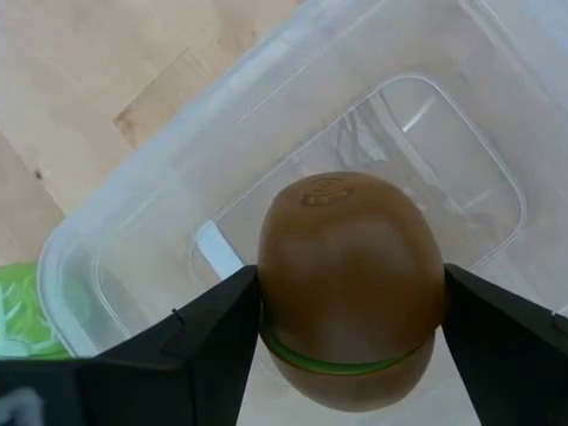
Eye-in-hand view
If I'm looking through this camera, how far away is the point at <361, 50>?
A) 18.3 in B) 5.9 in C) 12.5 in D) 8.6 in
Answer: B
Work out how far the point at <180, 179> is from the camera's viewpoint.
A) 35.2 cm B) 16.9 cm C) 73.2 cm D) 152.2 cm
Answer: B
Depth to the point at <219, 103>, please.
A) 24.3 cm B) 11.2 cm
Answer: B
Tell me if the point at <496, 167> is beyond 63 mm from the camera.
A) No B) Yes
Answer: B
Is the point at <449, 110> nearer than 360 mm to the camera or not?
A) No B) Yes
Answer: B
